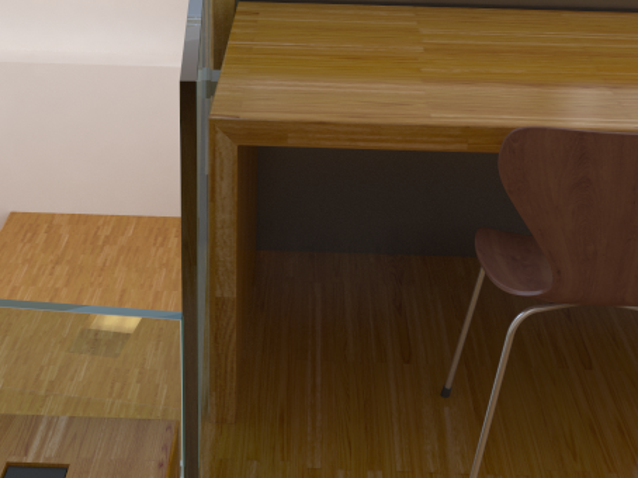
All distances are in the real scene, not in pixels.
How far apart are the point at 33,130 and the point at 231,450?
38.2ft

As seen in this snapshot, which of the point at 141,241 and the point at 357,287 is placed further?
the point at 141,241

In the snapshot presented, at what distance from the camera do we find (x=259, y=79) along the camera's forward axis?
7.45ft

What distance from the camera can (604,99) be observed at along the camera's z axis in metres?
2.23

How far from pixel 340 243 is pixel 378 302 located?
0.26 meters

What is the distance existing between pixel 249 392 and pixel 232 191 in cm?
48

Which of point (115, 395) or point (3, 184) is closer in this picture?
point (115, 395)

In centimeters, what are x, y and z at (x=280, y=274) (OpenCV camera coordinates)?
(-9, 8, 289)

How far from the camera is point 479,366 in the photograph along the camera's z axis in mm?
2555

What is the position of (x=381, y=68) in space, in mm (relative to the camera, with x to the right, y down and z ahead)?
(119, -324, 2352)

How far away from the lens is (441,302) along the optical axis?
279cm

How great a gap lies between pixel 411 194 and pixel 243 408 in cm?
77

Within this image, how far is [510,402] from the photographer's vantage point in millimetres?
2439

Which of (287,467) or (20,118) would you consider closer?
(287,467)

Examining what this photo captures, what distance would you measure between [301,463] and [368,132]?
0.60 metres

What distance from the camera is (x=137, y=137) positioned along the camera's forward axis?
13.4m

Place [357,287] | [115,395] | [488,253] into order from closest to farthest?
[115,395], [488,253], [357,287]

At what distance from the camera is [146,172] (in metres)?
13.6

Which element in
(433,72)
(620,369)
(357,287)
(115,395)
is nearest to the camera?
(115,395)

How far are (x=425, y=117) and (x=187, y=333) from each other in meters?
0.56

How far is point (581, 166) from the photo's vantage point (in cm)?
185

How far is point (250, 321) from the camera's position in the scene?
2687mm

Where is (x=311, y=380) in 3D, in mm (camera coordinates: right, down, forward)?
(-16, 276, 2487)
